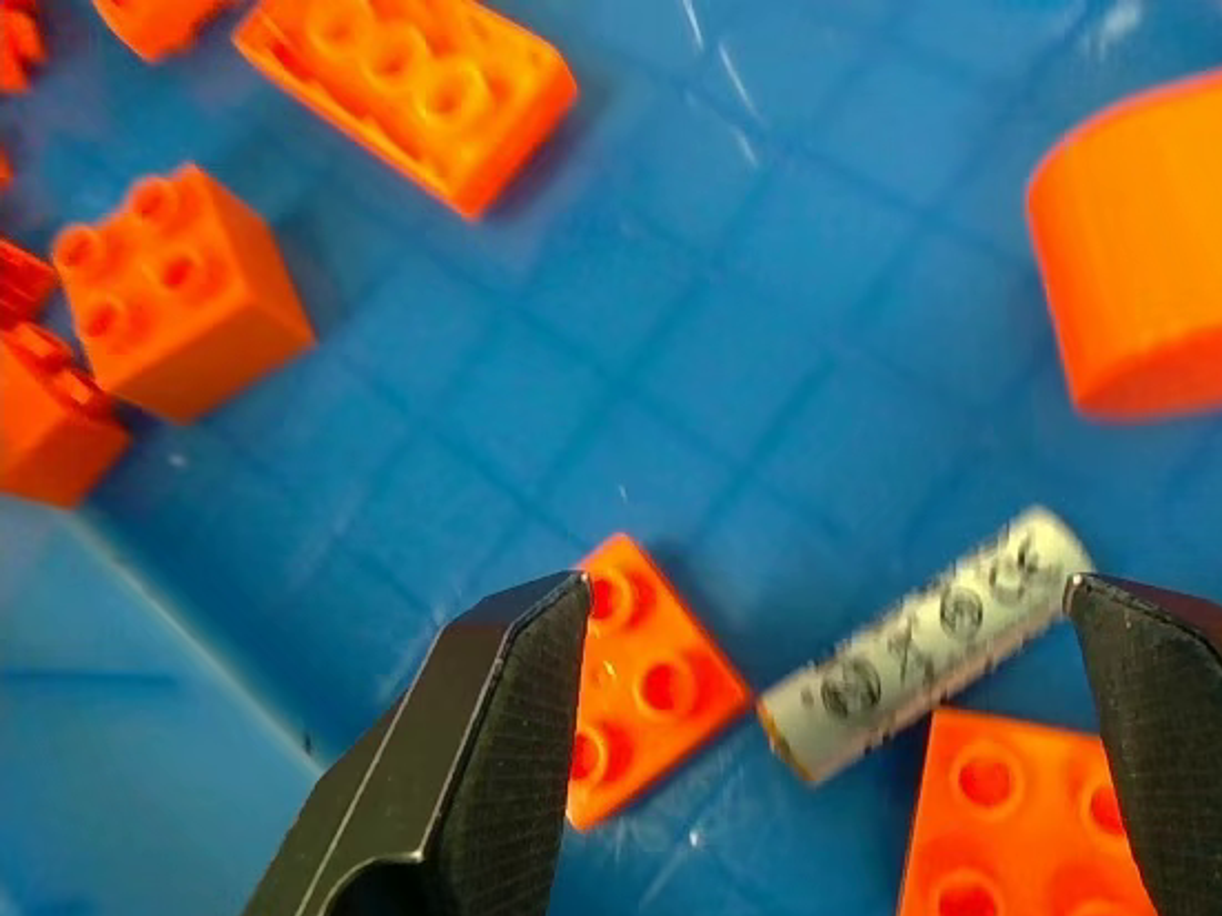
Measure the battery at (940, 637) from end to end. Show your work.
Physical size ≈ 4.9 cm
Edges: (777, 750), (1078, 542)
Size in pixels = √((1078 - 777)² + (750 - 542)²) = 366 px
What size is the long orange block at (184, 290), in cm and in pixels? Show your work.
Physical size ≈ 3.7 cm
Edges: (86, 349), (271, 239)
Size in pixels = √((271 - 86)² + (349 - 239)²) = 215 px
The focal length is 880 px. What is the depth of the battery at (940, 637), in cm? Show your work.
Distance = focal length × physical size / size in pixels = 880 × 4.9 / 366 = 11.8 cm
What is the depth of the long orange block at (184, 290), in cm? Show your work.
Distance = focal length × physical size / size in pixels = 880 × 3.7 / 215 = 15.1 cm
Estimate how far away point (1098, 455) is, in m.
0.12
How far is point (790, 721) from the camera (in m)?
0.12
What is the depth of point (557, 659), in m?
0.09
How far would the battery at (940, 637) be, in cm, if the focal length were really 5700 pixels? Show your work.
Distance = focal length × physical size / size in pixels = 5700 × 4.9 / 366 = 76.3 cm
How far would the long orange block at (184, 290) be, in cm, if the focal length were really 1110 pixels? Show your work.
Distance = focal length × physical size / size in pixels = 1110 × 3.7 / 215 = 19.1 cm
